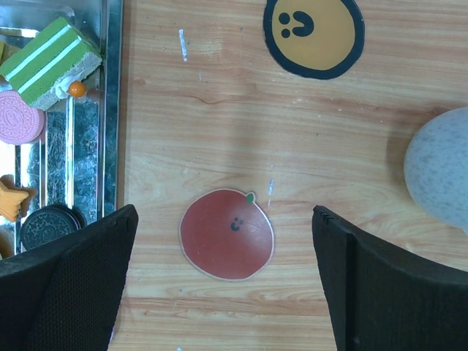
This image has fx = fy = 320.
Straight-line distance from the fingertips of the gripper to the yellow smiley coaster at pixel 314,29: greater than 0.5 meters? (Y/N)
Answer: N
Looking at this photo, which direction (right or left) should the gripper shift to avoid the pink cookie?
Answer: right
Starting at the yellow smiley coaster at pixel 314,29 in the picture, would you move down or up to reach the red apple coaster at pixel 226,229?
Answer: down
